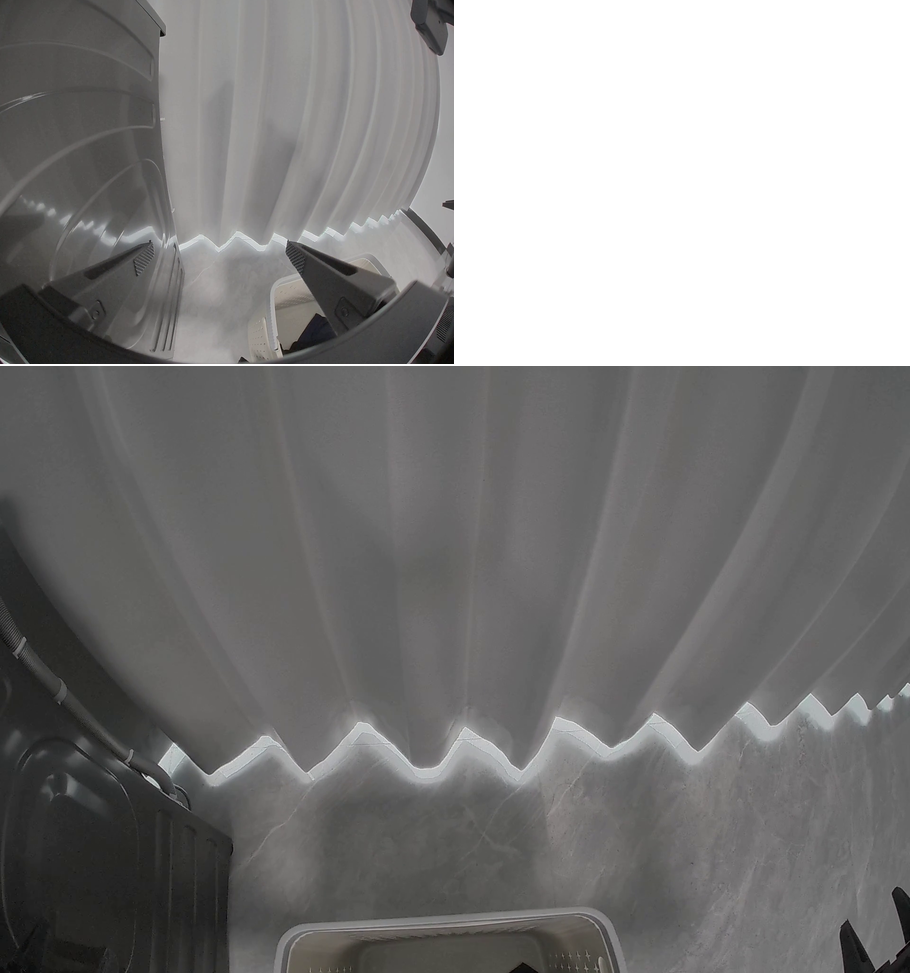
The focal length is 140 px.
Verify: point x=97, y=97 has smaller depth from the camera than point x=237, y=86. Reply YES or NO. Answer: YES
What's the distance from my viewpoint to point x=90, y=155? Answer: 92 mm
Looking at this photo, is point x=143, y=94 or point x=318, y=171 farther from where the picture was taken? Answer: point x=318, y=171
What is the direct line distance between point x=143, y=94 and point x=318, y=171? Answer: 626 mm
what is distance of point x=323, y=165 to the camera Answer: 514 mm
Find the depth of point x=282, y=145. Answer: 478 mm
